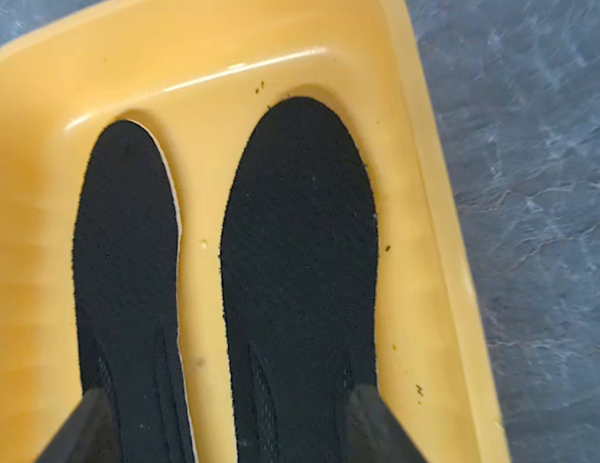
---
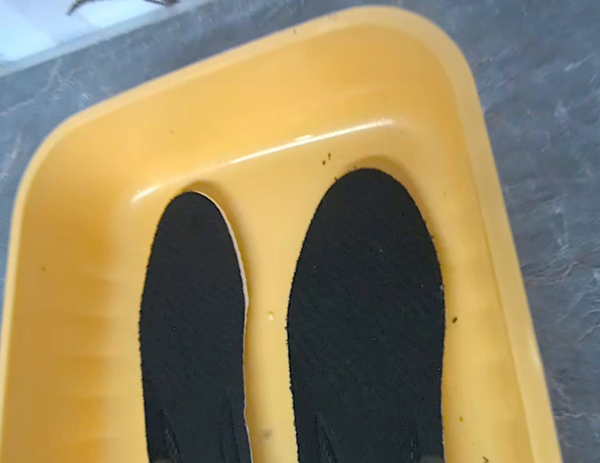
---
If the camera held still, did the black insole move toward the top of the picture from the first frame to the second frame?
No.
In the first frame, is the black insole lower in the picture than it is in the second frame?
No.
